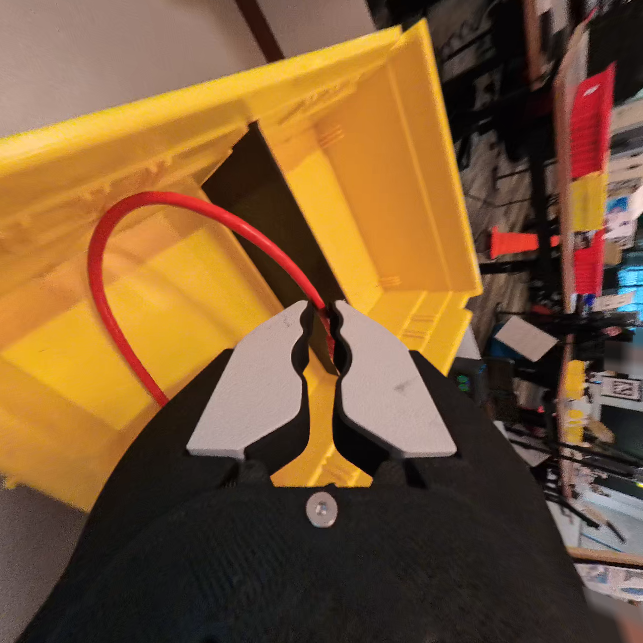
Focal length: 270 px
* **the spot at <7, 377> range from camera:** 4.3in
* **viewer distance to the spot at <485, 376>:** 18.7in
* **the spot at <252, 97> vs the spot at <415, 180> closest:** the spot at <252, 97>
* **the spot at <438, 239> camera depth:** 9.9in
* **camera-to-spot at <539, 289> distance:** 180.4in
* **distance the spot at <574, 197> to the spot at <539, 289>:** 164.4in
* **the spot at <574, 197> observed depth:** 49.5in
